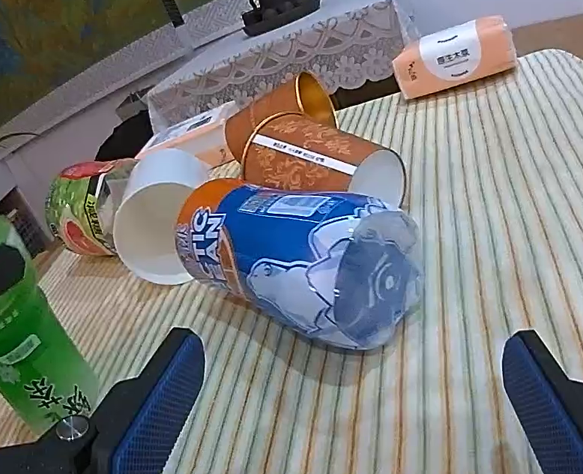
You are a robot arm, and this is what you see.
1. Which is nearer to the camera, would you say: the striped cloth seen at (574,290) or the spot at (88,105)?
The striped cloth seen at (574,290)
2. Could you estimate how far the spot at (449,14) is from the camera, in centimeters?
~152.1 centimetres
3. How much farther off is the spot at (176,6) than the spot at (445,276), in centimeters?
~148.1 centimetres
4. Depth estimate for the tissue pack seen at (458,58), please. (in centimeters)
~36.8 centimetres
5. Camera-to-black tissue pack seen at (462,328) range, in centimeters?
Can't see any black tissue pack
